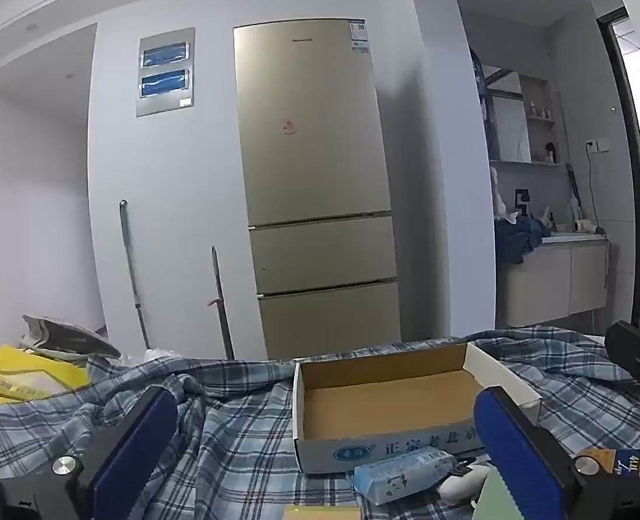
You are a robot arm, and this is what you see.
The camera is separated from the spot at (283, 63) by 1.210 meters.
Along the camera's viewing axis, the spot at (252, 373) is 0.473 meters out.
Judging by eye, the spot at (178, 474) is 0.276 meters from the camera.
The range from the camera to the spot at (426, 368) is 0.459 meters.
